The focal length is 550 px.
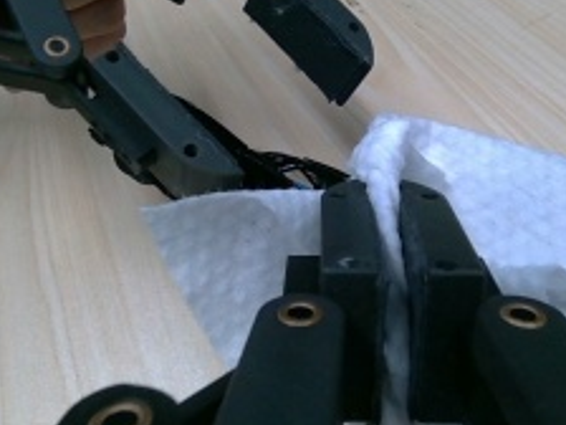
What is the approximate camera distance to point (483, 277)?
7.1 centimetres

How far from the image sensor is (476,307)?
0.237ft

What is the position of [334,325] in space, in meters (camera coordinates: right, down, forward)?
(0.006, 0.013, 0.066)

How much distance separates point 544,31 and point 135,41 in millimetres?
214

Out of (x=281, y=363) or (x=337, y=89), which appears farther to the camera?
(x=337, y=89)

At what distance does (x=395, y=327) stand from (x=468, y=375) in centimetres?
1.6

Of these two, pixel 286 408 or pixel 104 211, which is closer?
pixel 286 408

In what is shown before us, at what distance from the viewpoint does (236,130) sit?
0.246 meters

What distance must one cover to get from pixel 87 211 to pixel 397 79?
14.7 cm

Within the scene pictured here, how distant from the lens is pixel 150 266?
209 mm

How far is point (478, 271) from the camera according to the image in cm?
7.2

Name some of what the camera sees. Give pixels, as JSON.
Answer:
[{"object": "crumpled white wipe", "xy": [547, 211]}]

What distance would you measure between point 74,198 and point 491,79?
7.39 inches

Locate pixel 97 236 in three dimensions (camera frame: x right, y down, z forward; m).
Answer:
(-0.073, 0.009, 0.223)

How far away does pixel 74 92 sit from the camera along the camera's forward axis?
0.131 m

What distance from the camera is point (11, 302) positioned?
0.692ft

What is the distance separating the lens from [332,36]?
0.479 feet

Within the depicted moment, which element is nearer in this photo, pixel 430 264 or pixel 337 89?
pixel 430 264
